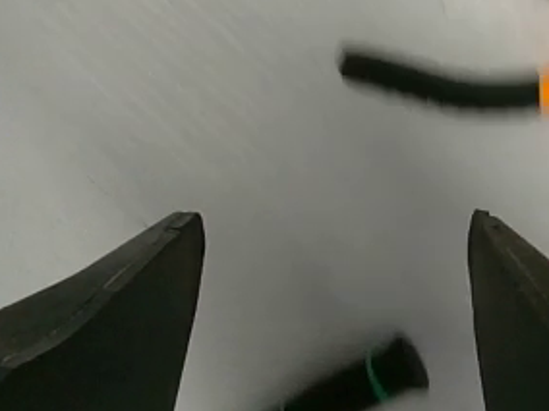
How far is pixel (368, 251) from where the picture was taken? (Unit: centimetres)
About 24.2 cm from the camera.
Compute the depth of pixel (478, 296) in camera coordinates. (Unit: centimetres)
Looks like 13.9 cm.
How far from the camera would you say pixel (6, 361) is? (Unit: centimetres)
Roughly 8.2 cm from the viewpoint.
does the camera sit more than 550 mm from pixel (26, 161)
Nope
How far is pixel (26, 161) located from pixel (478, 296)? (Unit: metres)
It's about 0.169 m.
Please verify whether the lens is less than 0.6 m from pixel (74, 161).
Yep
